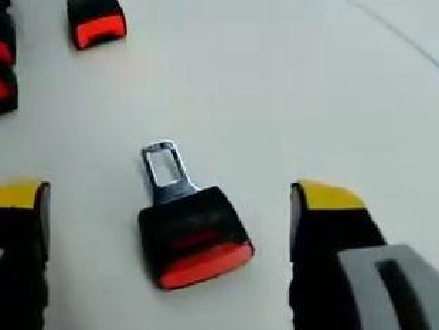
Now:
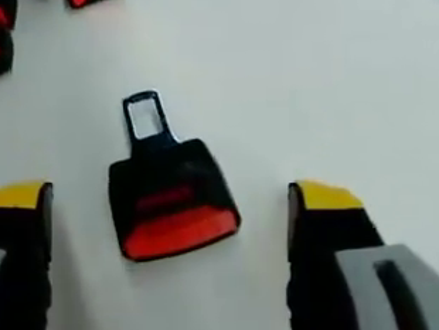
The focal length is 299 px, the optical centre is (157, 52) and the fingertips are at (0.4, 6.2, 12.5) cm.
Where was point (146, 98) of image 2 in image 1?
[163, 148]
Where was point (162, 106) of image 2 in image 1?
[178, 156]
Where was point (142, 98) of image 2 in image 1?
[159, 148]
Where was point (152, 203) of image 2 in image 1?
[178, 242]
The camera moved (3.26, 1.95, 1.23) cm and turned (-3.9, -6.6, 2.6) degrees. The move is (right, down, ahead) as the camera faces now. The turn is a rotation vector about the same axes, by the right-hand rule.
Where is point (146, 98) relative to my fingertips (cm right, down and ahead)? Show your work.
Match in image 1: (163, 148)
Lens distortion: small
Without the rotation = (163, 148) rotated by (3.9, 6.6, -2.6) degrees = (201, 126)
Shift in x = 201 − 146 = 55 px
Pixels from centre = 201 − 157 = 44 px
Depth = (focal length × move right − pixels from centre × move ahead) / shift = (299 × 3.26 − 44 × 1.23) / 55 = (974.74 − 54.12) / 55 = 920.62 / 55 = 16.7 cm
Right of the camera = (x − centre x) × depth / focal length = (146 − 157) × 16.7 / 299 = -0.6 cm
Down from the camera = (y − centre y) × depth / focal length = (98 − 52) × 16.7 / 299 = 2.6 cm
Offset = (right, down, depth) − fingertips = (-0.6, 2.6, 16.7) − (0.4, 6.2, 12.5) = (-1.0, -3.6, 4.2) cm
If I closed now, would that point be between the fingertips? no
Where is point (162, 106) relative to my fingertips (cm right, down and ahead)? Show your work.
Match in image 1: (178, 156)
Lens distortion: small
Without the rotation = (178, 156) rotated by (3.9, 6.6, -2.6) degrees = (216, 133)
Shift in x = 216 − 162 = 54 px
Pixels from centre = 216 − 157 = 59 px
Depth = (focal length × move right − pixels from centre × move ahead) / shift = (299 × 3.26 − 59 × 1.23) / 54 = (974.74 − 72.57) / 54 = 902.17 / 54 = 16.7 cm
Right of the camera = (x − centre x) × depth / focal length = (162 − 157) × 16.7 / 299 = 0.3 cm
Down from the camera = (y − centre y) × depth / focal length = (106 − 52) × 16.7 / 299 = 3.0 cm
Offset = (right, down, depth) − fingertips = (0.3, 3.0, 16.7) − (0.4, 6.2, 12.5) = (-0.1, -3.2, 4.2) cm
If I closed now, would that point be between the fingertips? no
